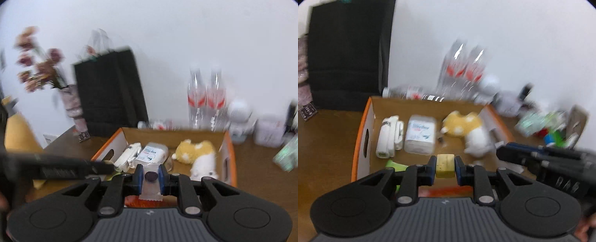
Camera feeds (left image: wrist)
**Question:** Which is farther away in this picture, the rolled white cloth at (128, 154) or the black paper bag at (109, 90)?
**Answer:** black paper bag

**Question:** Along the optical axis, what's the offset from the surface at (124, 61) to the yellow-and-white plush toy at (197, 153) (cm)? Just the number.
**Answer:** -12.4

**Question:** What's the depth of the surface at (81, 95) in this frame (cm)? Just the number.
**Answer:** 55.7

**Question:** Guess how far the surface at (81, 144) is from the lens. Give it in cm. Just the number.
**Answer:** 57.3

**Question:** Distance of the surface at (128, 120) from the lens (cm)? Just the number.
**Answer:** 49.1

